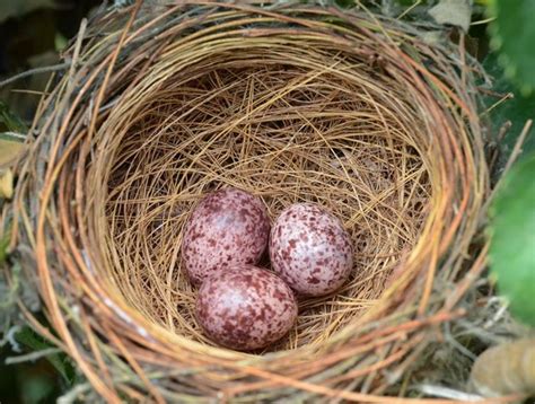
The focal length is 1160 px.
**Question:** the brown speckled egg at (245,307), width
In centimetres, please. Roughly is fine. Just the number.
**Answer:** 2

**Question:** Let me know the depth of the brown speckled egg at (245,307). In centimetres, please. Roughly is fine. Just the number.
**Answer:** 24

